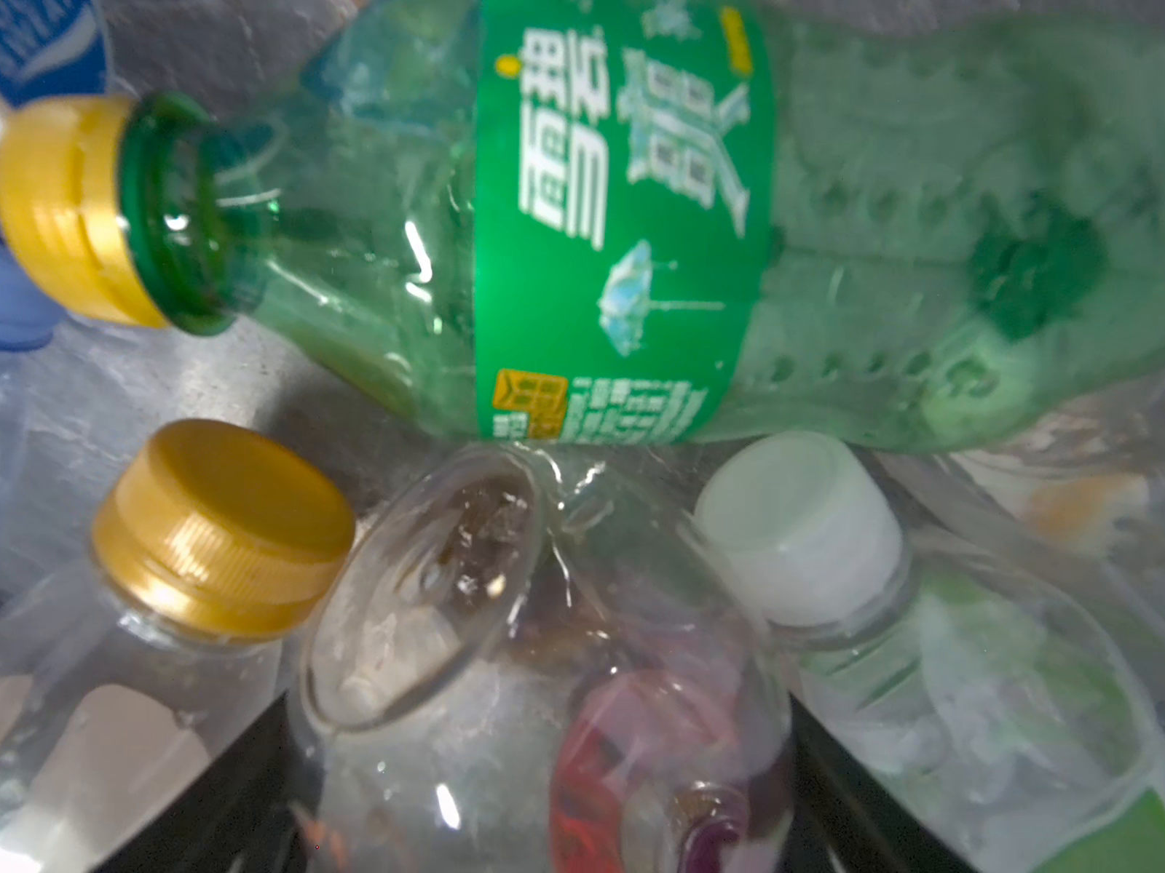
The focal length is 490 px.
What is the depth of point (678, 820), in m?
0.065
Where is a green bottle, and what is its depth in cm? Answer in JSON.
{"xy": [603, 220], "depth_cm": 5.0}
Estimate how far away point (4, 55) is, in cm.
6.4
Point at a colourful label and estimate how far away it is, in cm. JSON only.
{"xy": [628, 101], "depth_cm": 5.1}
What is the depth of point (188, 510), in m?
0.076
